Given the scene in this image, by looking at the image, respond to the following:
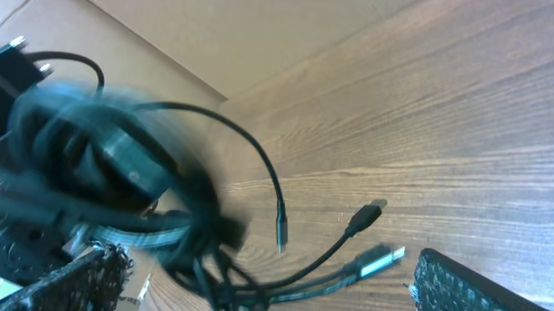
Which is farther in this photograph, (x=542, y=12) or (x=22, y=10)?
(x=22, y=10)

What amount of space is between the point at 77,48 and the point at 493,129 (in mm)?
1072

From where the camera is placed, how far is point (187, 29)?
0.88 meters

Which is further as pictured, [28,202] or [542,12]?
[542,12]

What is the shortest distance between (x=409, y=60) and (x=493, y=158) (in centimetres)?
25.5

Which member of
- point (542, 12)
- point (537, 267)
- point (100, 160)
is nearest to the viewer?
point (100, 160)

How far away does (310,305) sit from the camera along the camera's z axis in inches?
18.09

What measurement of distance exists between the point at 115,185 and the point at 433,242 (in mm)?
373

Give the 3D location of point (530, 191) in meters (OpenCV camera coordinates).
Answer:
(0.280, 0.040, 0.323)

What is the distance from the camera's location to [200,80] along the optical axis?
112.2 centimetres

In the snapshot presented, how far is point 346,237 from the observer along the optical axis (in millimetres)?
468

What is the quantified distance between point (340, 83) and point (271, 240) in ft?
1.24

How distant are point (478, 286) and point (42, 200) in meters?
0.18

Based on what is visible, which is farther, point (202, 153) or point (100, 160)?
point (202, 153)

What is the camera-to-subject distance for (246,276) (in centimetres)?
59.9

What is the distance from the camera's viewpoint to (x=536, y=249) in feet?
0.98

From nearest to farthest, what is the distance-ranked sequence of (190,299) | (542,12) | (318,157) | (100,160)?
(100,160) < (542,12) < (318,157) < (190,299)

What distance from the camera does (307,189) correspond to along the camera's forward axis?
23.03 inches

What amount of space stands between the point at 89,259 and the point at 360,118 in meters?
0.54

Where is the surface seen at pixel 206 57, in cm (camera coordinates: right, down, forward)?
(-23.4, -32.6, 96.4)

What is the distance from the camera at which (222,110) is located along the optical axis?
1135 millimetres

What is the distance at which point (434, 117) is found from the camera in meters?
0.45

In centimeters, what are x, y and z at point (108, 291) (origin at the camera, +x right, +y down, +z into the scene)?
(-4.8, 3.9, 8.2)
